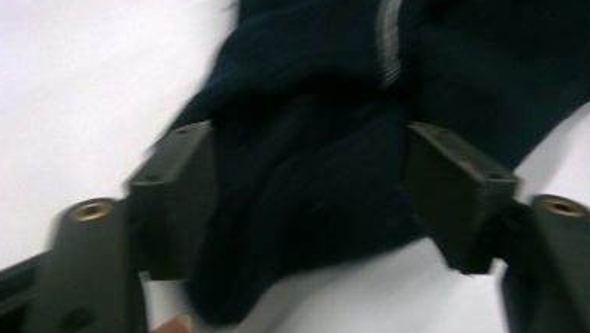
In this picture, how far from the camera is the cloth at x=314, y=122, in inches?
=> Around 7.2 in.
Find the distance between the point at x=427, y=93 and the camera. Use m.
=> Around 0.196 m.
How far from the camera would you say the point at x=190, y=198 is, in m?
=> Around 0.083 m.
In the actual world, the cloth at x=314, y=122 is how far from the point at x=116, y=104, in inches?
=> Around 4.0 in.
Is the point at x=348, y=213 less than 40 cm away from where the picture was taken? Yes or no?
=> Yes.
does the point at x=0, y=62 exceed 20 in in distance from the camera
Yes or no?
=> No.
